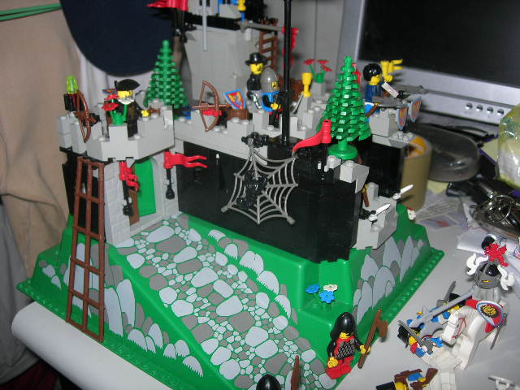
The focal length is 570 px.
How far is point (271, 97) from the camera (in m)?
0.404
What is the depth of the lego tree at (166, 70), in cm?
43.8
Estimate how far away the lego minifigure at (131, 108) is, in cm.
41.9
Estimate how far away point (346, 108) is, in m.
0.344
